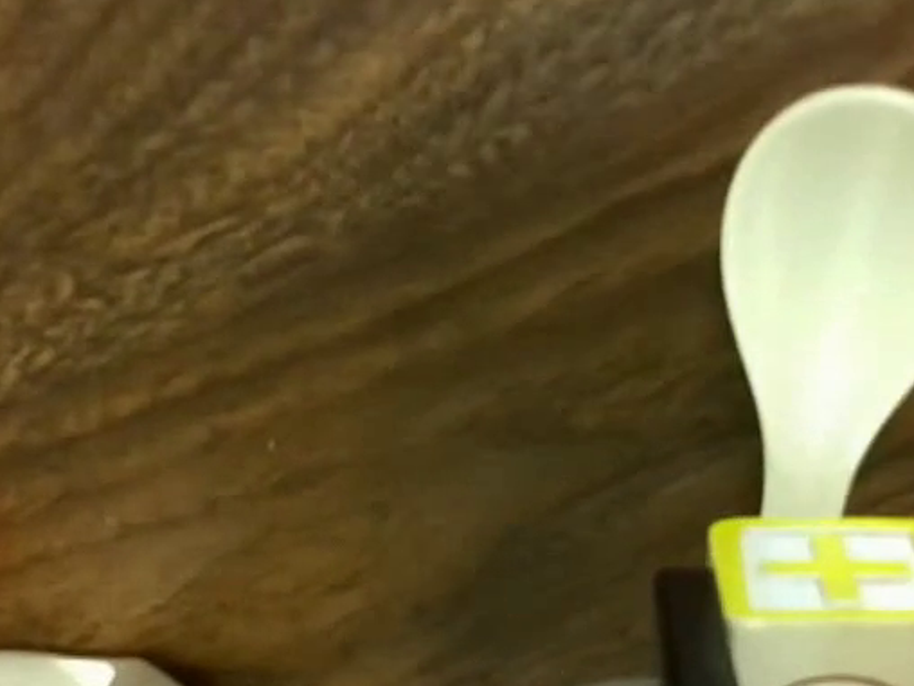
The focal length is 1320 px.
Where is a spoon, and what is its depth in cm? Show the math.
Pixel: (857, 198)
Opposite edges: (856, 87), (856, 470)
Size in the image = 470 - 87 = 383 px
Physical size ≈ 5.5 cm
Distance = focal length · physical size / size in the image = 1320 · 5.5 / 383 = 19.0 cm
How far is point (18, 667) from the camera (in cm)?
23.3
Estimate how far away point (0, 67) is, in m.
0.198
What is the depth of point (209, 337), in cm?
21.3
